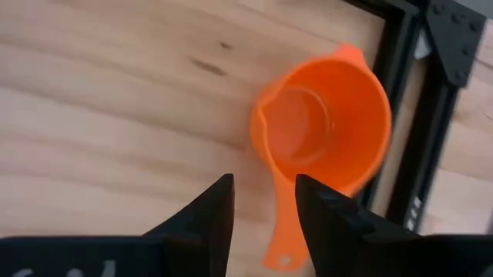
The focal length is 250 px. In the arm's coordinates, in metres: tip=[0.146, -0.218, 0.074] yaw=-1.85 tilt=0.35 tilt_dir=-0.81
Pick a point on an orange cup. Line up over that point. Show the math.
Orange cup: pixel (320, 121)
Spot straight below the gripper: (236, 156)
Offset right in the picture ≈ 0.073 m
Offset up in the picture ≈ 0.028 m
Picture right, in the arm's axes = (cos(yaw), sin(yaw)) = (cos(-1.85), sin(-1.85)) = (-0.276, -0.961)
Picture up, in the arm's axes = (-sin(yaw), cos(yaw)) = (0.961, -0.276)
Move = offset right × picture right + offset up × picture up = 0.073 × (-0.276, -0.961) + 0.028 × (0.961, -0.276) = (0.007, -0.078) m
Target = tip + move = (0.146, -0.218) + (0.007, -0.078) = (0.153, -0.296) m
Distance to move = √(0.007² + (-0.078)²) = 0.078 m
Lined up already (within 0.02 m)? 0.078 ≥ 0.02, so no
